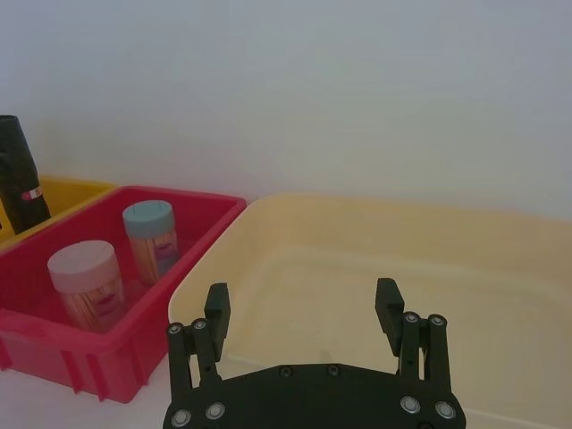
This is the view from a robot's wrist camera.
* **pixel (465, 176) depth value (meters):** 0.349
* **3D dist pixel (9, 265) to pixel (428, 161) (meters):** 0.409
* **front-most of pixel (464, 32), pixel (428, 161):** pixel (464, 32)
